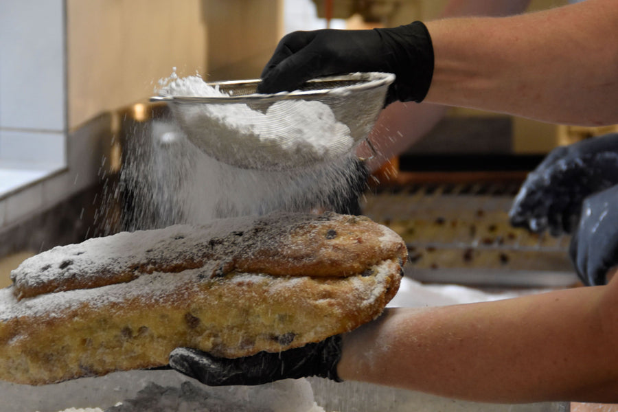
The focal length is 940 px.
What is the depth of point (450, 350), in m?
0.798
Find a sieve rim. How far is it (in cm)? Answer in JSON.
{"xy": [296, 94], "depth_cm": 77.7}
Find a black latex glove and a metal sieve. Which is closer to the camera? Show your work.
Black latex glove: at (353, 58), depth ≈ 90.1 cm
Metal sieve: at (282, 120), depth ≈ 80.4 cm
Comparison: 80.4 < 90.1
Closer: metal sieve
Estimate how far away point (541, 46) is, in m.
0.981
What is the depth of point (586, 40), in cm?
97.0
